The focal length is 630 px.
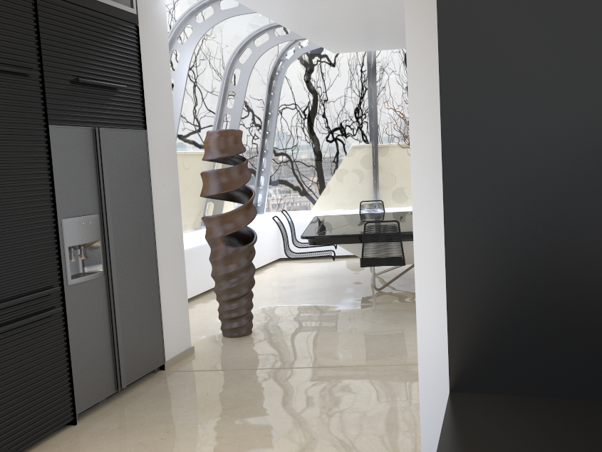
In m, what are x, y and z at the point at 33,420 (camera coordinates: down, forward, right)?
(1.08, 3.51, -1.49)

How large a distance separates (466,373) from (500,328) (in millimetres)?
155

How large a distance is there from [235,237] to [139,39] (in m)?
2.00

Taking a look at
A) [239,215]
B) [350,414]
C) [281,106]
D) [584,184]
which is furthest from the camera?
[281,106]

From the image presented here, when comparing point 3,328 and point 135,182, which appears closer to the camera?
point 3,328

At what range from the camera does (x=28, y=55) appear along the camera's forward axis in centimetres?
353

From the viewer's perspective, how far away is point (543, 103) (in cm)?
156

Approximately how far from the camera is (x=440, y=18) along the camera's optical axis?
1.61 meters

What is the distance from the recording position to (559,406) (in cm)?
157

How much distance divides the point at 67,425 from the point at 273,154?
22.0ft

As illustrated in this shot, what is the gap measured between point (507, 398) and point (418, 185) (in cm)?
157

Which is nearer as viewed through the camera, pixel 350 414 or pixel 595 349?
pixel 595 349

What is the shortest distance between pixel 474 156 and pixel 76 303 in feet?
9.65

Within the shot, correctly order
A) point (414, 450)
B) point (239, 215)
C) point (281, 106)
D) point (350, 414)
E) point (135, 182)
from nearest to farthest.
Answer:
point (414, 450) → point (350, 414) → point (135, 182) → point (239, 215) → point (281, 106)

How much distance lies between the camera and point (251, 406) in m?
3.97

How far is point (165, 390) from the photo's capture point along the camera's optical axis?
4.35 metres

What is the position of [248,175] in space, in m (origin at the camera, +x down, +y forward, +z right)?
(-0.44, 5.52, -0.45)

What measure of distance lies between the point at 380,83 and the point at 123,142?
233 inches

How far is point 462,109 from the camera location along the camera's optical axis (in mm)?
1622

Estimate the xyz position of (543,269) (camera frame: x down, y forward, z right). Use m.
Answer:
(0.11, 1.61, 0.62)

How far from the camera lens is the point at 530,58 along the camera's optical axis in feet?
5.12

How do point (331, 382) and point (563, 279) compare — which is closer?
point (563, 279)

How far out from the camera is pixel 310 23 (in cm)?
641
